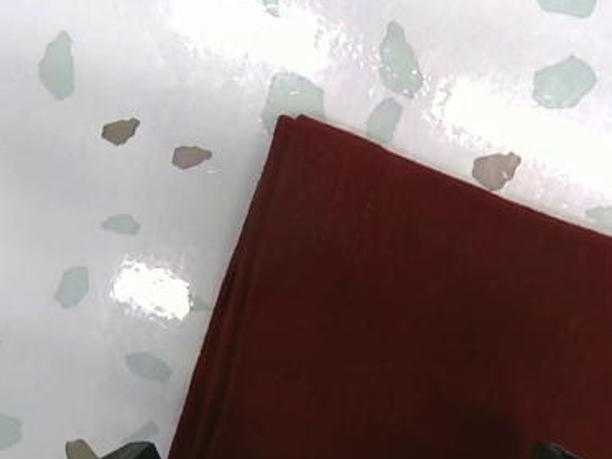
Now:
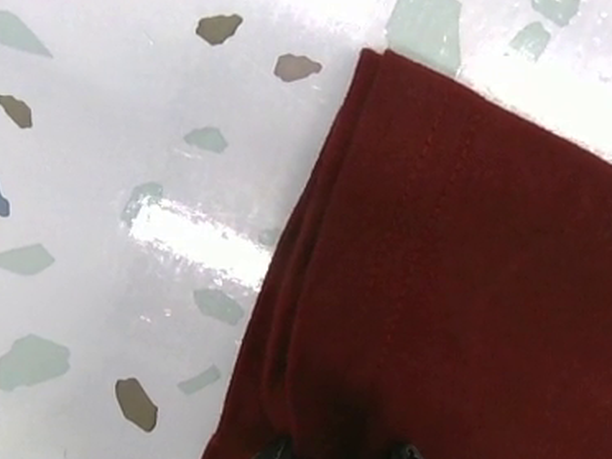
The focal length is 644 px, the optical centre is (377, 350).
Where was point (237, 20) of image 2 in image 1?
[135, 123]
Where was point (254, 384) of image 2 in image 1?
[187, 433]
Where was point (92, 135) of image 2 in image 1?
[22, 231]
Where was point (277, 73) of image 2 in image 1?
[175, 163]
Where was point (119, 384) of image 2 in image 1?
[68, 445]
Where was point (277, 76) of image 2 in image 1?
[175, 165]
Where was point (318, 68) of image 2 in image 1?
[209, 155]
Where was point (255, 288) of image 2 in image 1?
[185, 346]
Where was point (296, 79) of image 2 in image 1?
[192, 166]
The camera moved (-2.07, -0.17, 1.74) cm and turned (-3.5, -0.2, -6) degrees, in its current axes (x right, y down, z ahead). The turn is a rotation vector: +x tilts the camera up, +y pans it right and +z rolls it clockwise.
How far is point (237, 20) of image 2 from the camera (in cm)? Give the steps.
In image 1: (135, 123)
Lens distortion: small
Corrected for the turn = (135, 123) rotated by (3.5, 0.2, 6) degrees = (159, 53)
Shift in x = 159 - 237 = -78 px
Pixels from centre = 159 - 377 = -218 px
Depth = (focal length × move right - pixels from centre × move ahead) / shift = (644 × (-2.07) - (-218) × 1.74) / (-78) = (-1333.08 - (-379.32)) / (-78) = -953.76 / (-78) = 12.2 cm
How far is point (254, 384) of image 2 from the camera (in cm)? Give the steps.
In image 1: (187, 433)
Lens distortion: small
Corrected for the turn = (187, 433) rotated by (3.5, 0.2, 6) degrees = (185, 373)
Shift in x = 185 - 254 = -69 px
Pixels from centre = 185 - 377 = -192 px
Depth = (focal length × move right - pixels from centre × move ahead) / shift = (644 × (-2.07) - (-192) × 1.74) / (-69) = (-1333.08 - (-334.08)) / (-69) = -999 / (-69) = 14.5 cm
